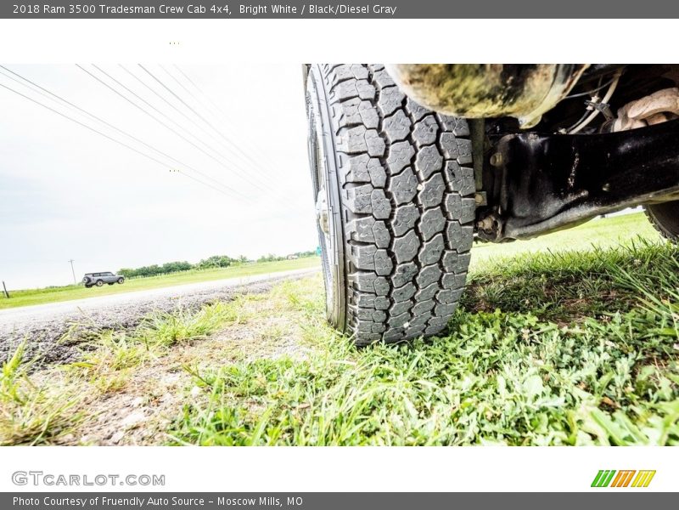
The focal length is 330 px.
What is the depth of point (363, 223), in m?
0.71
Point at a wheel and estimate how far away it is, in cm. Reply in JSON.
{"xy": [388, 205], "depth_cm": 70.9}
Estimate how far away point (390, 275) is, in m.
0.76
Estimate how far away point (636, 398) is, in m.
0.57
